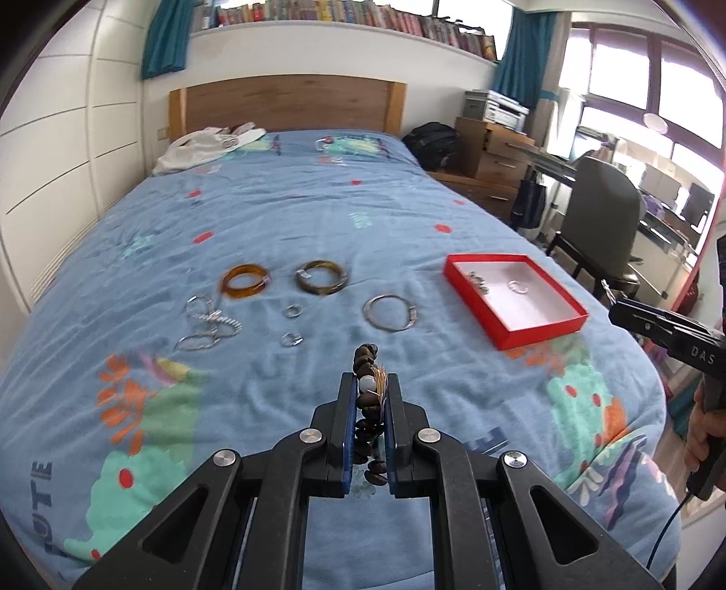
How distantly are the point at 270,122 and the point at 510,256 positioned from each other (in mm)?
1638

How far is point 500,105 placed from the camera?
1395mm

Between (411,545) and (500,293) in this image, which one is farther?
(500,293)

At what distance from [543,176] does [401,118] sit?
1084 millimetres

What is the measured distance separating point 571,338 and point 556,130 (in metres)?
2.071

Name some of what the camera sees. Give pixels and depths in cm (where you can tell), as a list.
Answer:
- brown beaded bracelet [366, 359]
- dark bangle [321, 277]
- chair [604, 218]
- amber bangle [244, 282]
- box [540, 329]: 34.4 cm
- wooden headboard [286, 107]: 134.6 cm

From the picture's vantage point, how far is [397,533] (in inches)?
7.07

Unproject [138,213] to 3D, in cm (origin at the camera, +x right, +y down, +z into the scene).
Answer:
(-70.1, -29.4, 59.8)

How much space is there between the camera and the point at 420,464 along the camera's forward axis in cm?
6.8

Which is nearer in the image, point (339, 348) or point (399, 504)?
point (399, 504)

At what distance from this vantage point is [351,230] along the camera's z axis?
1.869ft

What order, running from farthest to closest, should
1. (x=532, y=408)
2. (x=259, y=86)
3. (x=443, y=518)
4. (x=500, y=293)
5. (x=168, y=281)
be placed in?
(x=259, y=86) > (x=500, y=293) > (x=168, y=281) > (x=532, y=408) > (x=443, y=518)

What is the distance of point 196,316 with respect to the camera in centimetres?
33.0

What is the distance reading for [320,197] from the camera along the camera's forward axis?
71.0 centimetres

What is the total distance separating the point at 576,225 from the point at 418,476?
1383 mm

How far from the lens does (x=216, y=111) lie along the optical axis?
1217 millimetres

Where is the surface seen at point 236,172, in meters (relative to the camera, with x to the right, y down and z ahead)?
(-0.511, -0.531, 0.900)

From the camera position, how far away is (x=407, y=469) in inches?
2.59
